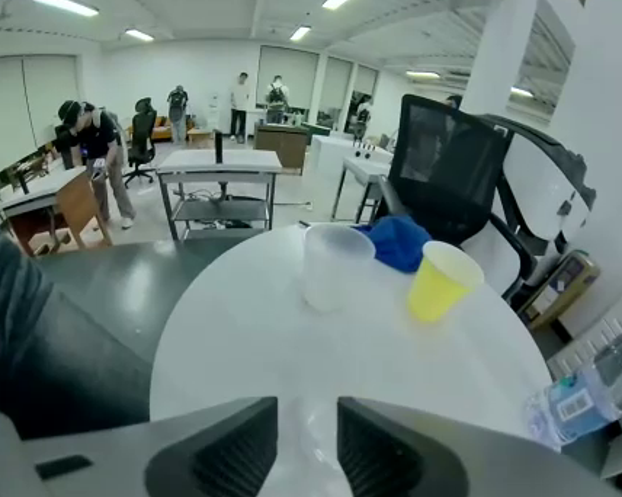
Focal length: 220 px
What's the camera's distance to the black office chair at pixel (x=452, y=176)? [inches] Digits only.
30.6
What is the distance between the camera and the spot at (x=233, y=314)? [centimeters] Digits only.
20.5
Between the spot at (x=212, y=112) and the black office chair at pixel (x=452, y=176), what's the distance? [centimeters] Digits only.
588.9
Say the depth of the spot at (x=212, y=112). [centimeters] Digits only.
485.0
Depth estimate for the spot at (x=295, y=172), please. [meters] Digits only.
3.514
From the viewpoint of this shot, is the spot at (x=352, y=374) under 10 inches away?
Yep.
